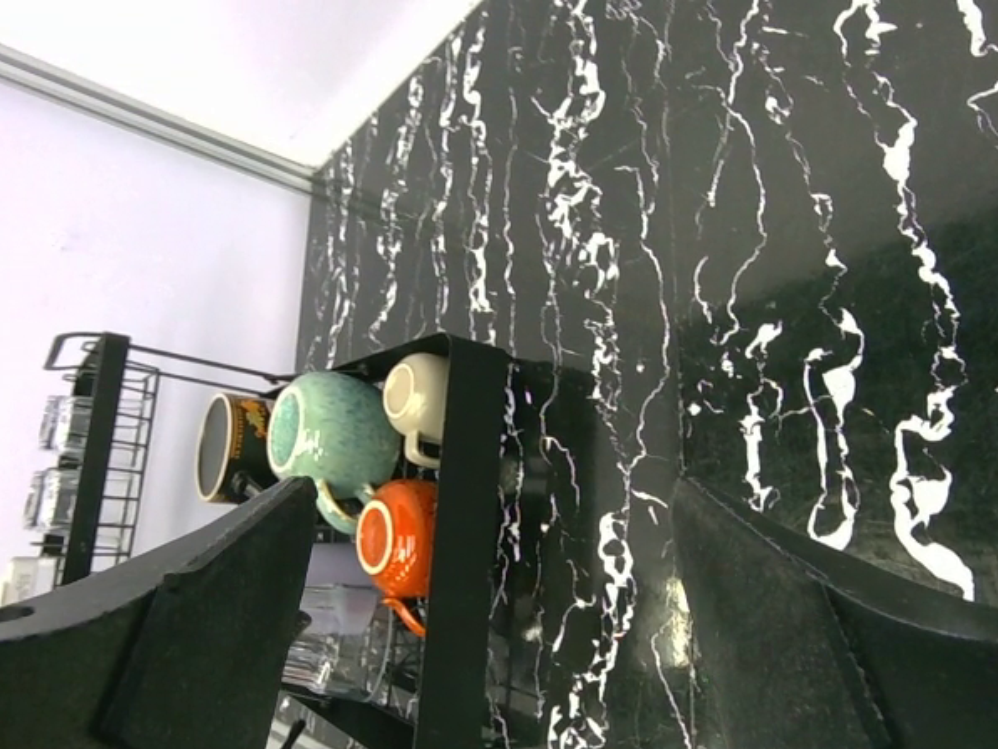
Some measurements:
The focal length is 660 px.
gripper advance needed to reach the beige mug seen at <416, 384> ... 22.4 centimetres
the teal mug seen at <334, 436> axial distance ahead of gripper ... 23.2 centimetres
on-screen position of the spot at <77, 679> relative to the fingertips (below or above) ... below
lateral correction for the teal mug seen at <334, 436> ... left
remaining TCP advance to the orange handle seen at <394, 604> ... 10.3 centimetres
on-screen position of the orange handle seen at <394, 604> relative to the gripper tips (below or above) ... below
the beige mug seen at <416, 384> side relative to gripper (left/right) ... left
